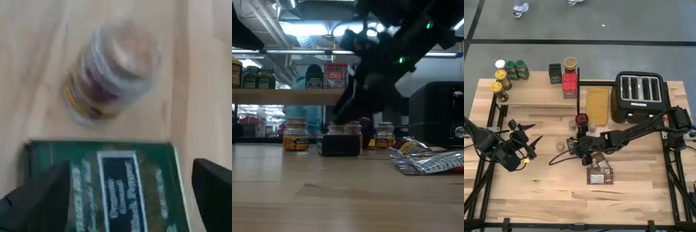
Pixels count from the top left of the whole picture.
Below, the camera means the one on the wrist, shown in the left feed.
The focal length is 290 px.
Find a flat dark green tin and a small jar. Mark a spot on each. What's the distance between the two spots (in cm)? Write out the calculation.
Flat dark green tin: at (108, 200), depth ≈ 12.9 cm
Small jar: at (113, 72), depth ≈ 14.2 cm
Difference across the image ≈ 6.0 cm
Depth difference = 14.2 - 12.9 = 1.3 cm
Total distance = √(difference across the image² + depth difference²) = √(6.0² + 1.3²) = 6.1 cm
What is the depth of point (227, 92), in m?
0.242
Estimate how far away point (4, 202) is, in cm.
7.1
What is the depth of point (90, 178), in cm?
12.9
